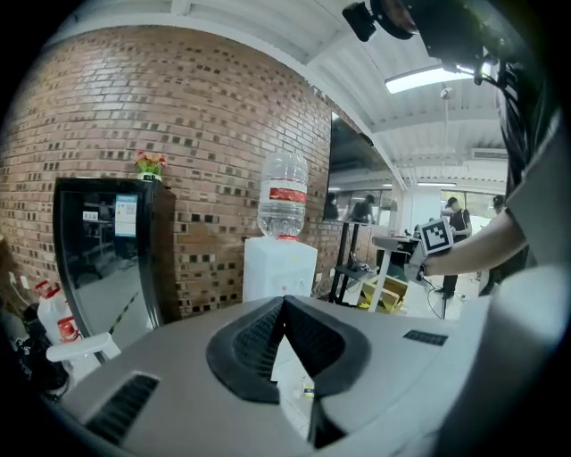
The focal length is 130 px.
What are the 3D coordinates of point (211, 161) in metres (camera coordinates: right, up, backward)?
(-0.456, 0.395, -0.703)

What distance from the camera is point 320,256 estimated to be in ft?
4.668

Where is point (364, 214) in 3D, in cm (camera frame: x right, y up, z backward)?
(66.8, 10.3, -106.5)

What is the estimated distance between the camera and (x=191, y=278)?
2.341 ft

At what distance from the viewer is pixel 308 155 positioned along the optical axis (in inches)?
45.03

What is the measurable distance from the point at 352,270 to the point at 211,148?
139.3 cm

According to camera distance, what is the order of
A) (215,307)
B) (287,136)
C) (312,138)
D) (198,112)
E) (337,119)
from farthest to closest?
(312,138) → (287,136) → (215,307) → (337,119) → (198,112)

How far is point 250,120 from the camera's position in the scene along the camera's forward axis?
793 millimetres

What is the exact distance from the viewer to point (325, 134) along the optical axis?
4.100 feet

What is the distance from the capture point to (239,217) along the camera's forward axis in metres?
0.860

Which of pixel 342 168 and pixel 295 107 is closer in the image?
pixel 342 168

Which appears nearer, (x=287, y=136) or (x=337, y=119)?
(x=337, y=119)

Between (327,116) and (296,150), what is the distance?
740 mm

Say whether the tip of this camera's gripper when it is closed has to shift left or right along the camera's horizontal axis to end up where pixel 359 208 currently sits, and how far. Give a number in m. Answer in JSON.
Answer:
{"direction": "right", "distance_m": 0.579}

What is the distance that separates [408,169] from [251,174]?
484.3 centimetres

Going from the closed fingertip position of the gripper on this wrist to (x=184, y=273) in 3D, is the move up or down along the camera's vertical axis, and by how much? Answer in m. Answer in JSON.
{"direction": "down", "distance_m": 0.235}

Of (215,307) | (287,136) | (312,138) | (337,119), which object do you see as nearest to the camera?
(337,119)

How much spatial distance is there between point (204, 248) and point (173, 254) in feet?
0.615

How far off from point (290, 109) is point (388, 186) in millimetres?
1420

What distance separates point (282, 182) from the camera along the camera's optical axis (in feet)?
1.995

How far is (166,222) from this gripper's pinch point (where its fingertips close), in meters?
0.615

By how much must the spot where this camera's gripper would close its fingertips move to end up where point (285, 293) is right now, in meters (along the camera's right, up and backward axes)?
(-0.017, -0.270, -0.503)

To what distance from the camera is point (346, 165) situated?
0.835 metres

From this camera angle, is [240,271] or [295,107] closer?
[240,271]

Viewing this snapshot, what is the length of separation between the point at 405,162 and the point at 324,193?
3.688 m

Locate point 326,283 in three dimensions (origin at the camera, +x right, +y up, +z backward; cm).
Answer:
(50.6, -71.8, -158.8)

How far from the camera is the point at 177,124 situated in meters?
0.540
